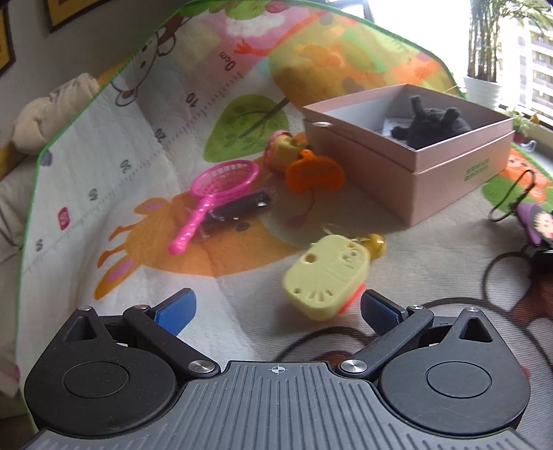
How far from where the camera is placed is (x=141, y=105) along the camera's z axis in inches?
19.02

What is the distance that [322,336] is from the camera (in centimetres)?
15.0

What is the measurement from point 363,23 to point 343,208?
0.407m

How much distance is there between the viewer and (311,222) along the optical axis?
23.7cm

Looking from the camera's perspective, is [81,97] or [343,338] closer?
[343,338]

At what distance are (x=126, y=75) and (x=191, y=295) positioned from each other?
0.632 metres

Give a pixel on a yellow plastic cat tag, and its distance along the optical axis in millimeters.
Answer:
(329, 273), 156 millimeters

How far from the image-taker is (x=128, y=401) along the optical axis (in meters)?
0.042

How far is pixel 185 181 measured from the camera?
0.391 metres

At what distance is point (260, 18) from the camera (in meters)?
0.378

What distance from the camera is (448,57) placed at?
1.696 metres

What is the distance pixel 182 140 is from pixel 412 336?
0.501 m

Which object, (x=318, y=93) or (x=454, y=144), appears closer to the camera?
(x=454, y=144)

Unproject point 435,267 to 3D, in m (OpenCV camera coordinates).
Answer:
(0.116, 0.029, 0.164)

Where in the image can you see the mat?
[144,194]

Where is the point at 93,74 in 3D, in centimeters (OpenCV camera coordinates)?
(-68.7, -57.1, 66.0)

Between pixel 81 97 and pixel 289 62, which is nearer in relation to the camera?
pixel 289 62

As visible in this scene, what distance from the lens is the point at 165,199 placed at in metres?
0.343

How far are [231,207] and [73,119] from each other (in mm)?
624
